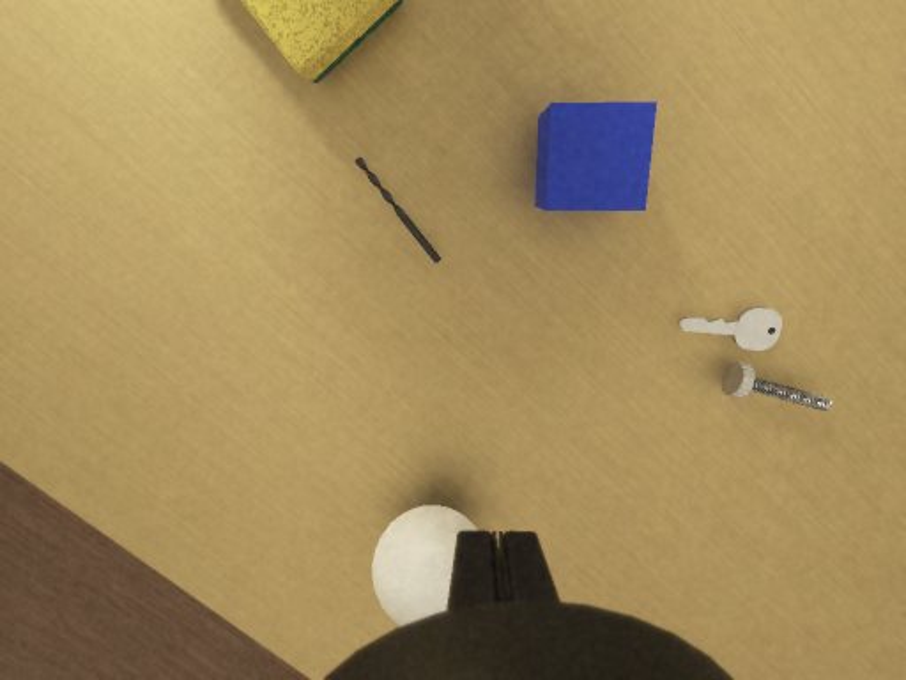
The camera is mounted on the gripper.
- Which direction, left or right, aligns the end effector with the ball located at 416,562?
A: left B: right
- A: left
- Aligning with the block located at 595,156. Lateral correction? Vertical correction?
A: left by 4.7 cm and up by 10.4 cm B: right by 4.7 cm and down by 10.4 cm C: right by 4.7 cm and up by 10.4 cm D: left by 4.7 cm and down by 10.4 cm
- C: right by 4.7 cm and up by 10.4 cm
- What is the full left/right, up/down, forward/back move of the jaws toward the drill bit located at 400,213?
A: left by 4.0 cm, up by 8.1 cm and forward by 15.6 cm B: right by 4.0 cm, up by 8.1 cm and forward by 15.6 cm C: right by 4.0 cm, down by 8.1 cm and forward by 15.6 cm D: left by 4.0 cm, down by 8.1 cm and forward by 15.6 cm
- A: left by 4.0 cm, up by 8.1 cm and forward by 15.6 cm
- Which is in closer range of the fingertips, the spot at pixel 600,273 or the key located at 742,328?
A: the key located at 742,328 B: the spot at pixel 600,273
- B: the spot at pixel 600,273
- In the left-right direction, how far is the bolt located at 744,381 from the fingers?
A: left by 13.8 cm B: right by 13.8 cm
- B: right by 13.8 cm
